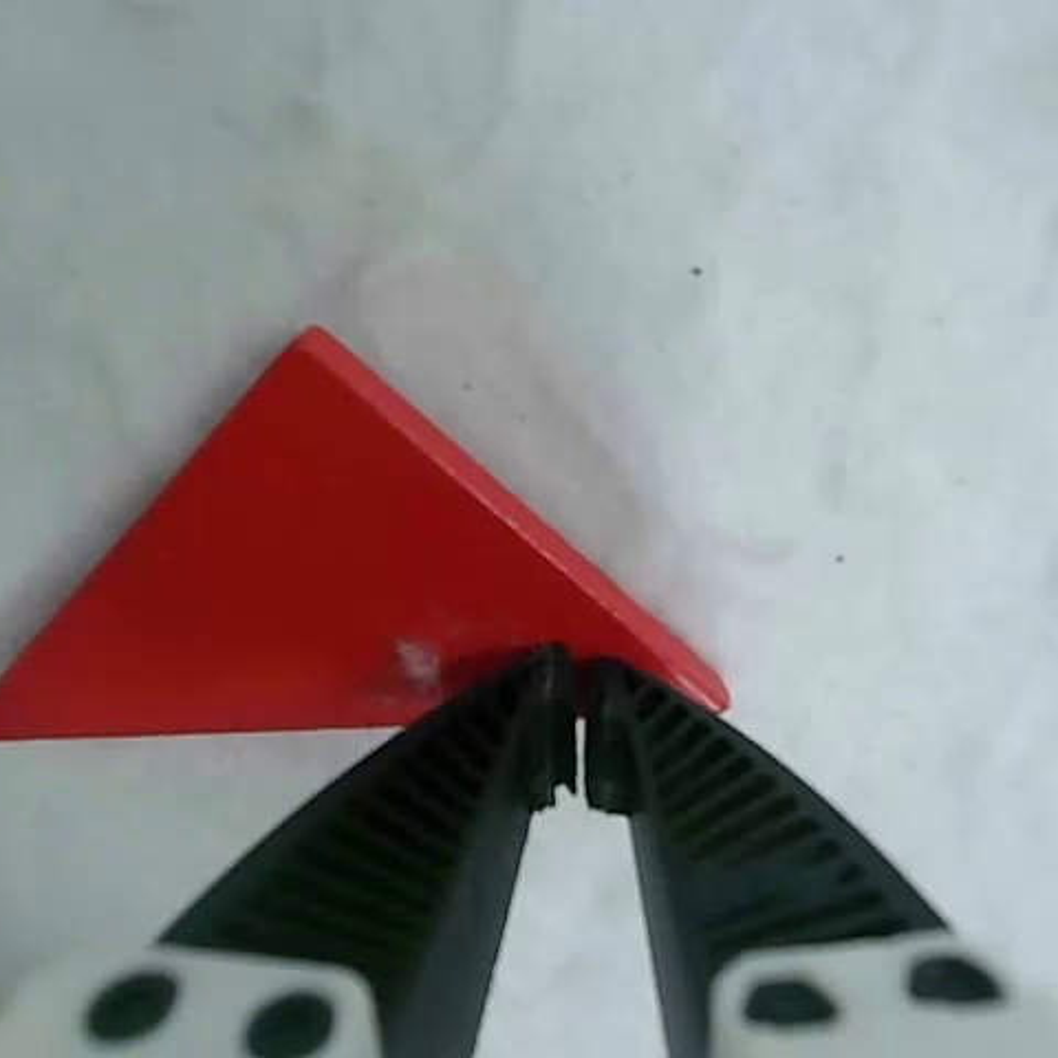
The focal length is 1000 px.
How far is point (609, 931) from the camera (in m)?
0.143
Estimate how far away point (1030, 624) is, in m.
0.131
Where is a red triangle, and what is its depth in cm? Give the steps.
Pixel: (311, 571)
Endpoints: (327, 333), (344, 729)
Span in pixels = sqrt((344 - 327)**2 + (729 - 333)**2) = 396 px
Physical span ~ 5.0 cm
Distance = focal length * physical span / span in pixels = 1000 * 5.0 / 396 = 12.6 cm
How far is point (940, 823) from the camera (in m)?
0.139
